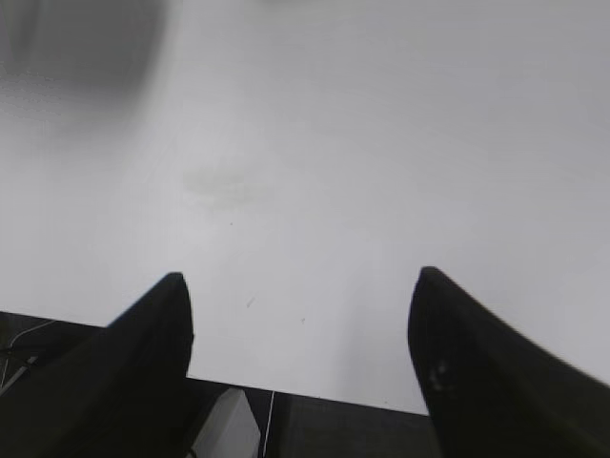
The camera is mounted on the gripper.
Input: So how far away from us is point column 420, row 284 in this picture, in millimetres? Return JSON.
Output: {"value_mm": 112}
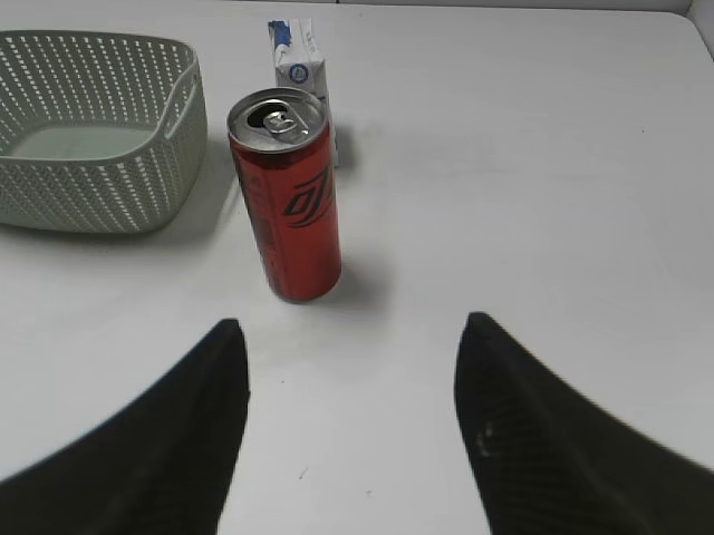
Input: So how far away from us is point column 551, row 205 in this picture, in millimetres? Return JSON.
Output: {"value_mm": 429}
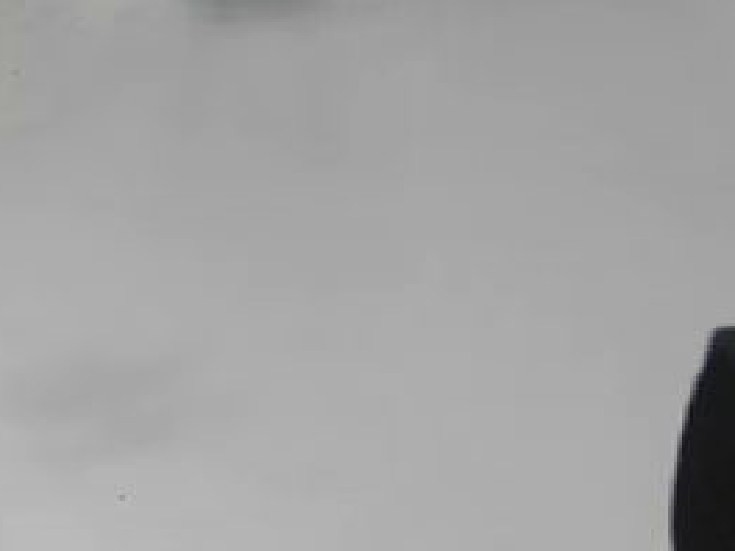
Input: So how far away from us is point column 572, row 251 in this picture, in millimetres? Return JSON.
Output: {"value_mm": 387}
